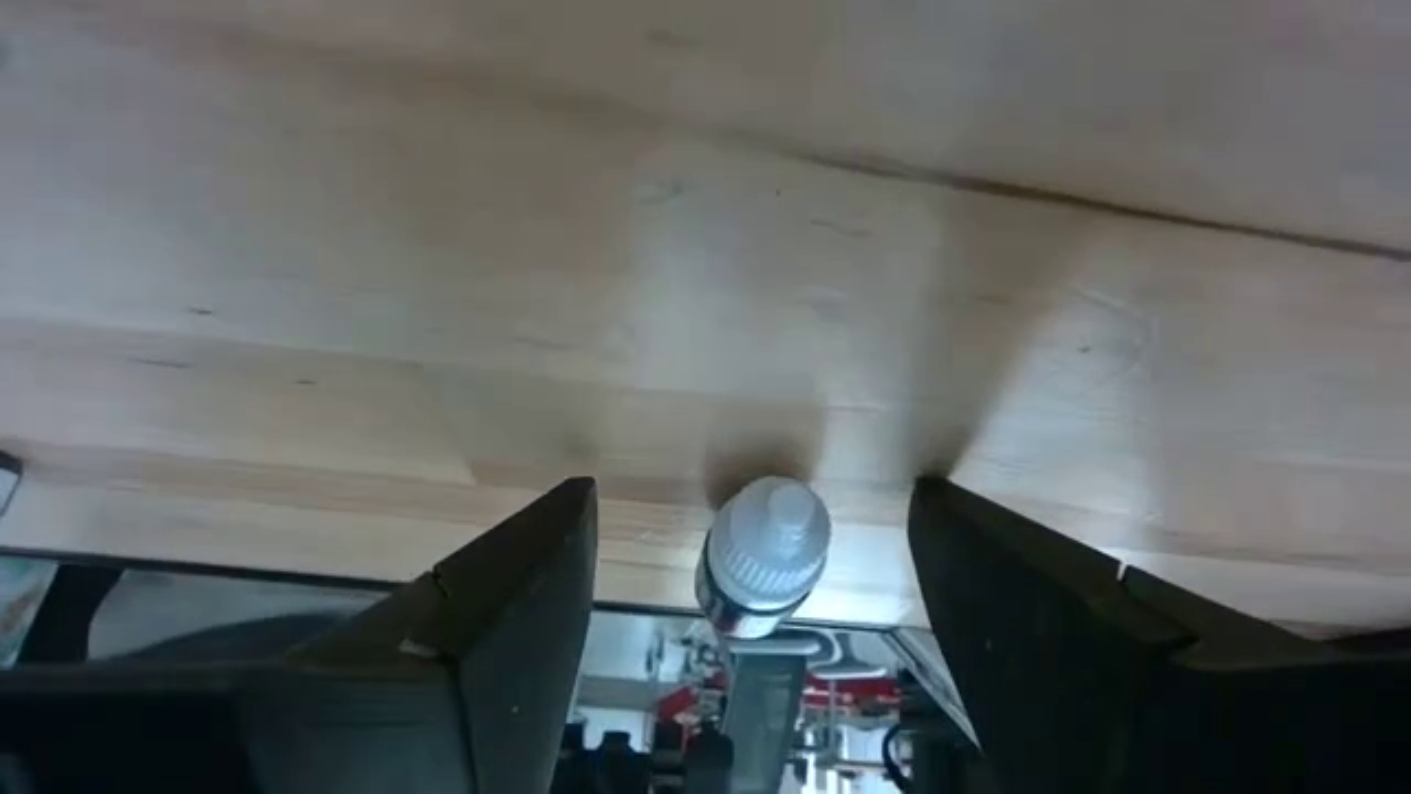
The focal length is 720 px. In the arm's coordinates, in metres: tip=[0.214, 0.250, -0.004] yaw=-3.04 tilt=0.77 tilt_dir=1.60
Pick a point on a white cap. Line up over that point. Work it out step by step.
White cap: pixel (766, 548)
Spot straight below the gripper: (771, 514)
Offset right in the picture: about -0.001 m
Offset up in the picture: about 0.007 m, ignoring height (the point only appears below the landing spot because of the viewpoint)
Picture right, in the arm's axes = (cos(yaw), sin(yaw)) = (cos(-3.04), sin(-3.04)) = (-0.995, -0.101)
Picture up, in the arm's axes = (-sin(yaw), cos(yaw)) = (0.101, -0.995)
Move = offset right * picture right + offset up * picture up = -0.001 * (-0.995, -0.101) + 0.007 * (0.101, -0.995) = (0.002, -0.007) m
Target = tip + move = (0.214, 0.250) + (0.002, -0.007) = (0.216, 0.243) m
Length of the move = sqrt(0.002^2 + (-0.007)^2) = 0.007 m
Lined up to begin with (within 0.02 m)? 0.007 < 0.02, so yes
